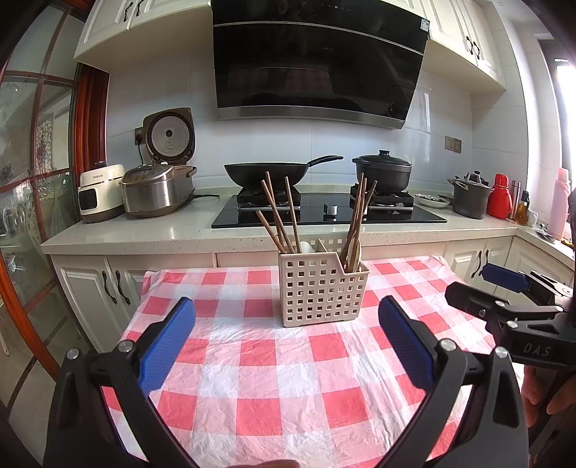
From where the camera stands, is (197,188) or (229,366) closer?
(229,366)

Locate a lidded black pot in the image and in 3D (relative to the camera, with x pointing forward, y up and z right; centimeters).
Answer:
(383, 171), at (72.5, 23.5, 34.9)

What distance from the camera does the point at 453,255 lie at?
656mm

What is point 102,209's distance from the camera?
0.662 metres

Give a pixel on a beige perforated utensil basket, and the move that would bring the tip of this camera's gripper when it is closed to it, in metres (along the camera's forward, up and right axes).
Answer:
[317, 288], offset (0.212, -0.046, 0.048)

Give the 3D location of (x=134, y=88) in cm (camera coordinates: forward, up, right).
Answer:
(78.3, 80.1, -82.5)

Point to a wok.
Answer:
[273,171]

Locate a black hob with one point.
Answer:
(324, 212)

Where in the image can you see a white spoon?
[305, 247]

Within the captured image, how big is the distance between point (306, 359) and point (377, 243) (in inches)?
14.90

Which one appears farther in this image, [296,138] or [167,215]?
[296,138]

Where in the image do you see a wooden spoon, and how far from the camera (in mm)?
[358,252], 373 mm

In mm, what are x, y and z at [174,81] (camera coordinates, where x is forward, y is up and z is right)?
(812, 788, -572)

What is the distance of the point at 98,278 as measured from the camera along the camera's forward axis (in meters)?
0.542

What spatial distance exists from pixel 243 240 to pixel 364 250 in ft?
1.060

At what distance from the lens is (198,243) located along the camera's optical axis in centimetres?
51.7

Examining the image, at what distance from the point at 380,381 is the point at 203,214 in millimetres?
693

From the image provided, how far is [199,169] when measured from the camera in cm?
100.9

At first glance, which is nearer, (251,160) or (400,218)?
(400,218)

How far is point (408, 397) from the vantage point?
0.213m

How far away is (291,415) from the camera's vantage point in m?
0.212

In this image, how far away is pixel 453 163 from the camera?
43.94 inches

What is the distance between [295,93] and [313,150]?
311 mm
